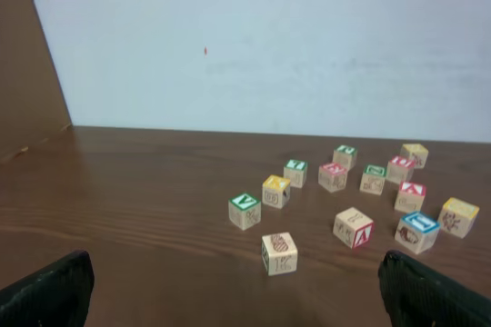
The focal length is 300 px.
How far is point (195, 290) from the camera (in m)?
0.294
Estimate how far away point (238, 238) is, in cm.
35.7
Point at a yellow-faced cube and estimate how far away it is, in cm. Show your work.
Pixel: (459, 213)
Edge pixels: (450, 233), (463, 202)
Span in pixels = sqrt((463 - 450)**2 + (233 - 202)**2) = 34 px
Physical span ~ 4.0 cm
Depth = focal length * physical span / span in pixels = 300 * 4.0 / 34 = 35.3 cm
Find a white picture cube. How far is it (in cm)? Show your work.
Pixel: (279, 248)
Edge pixels: (276, 233), (283, 273)
Span in pixels = sqrt((283 - 276)**2 + (273 - 233)**2) = 41 px
Physical span ~ 4.0 cm
Depth = focal length * physical span / span in pixels = 300 * 4.0 / 41 = 29.3 cm
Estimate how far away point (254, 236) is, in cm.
35.9
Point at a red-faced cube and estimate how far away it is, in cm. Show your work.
Pixel: (400, 164)
Edge pixels: (396, 183), (403, 157)
Span in pixels = sqrt((403 - 396)**2 + (183 - 157)**2) = 27 px
Physical span ~ 4.0 cm
Depth = focal length * physical span / span in pixels = 300 * 4.0 / 27 = 44.4 cm
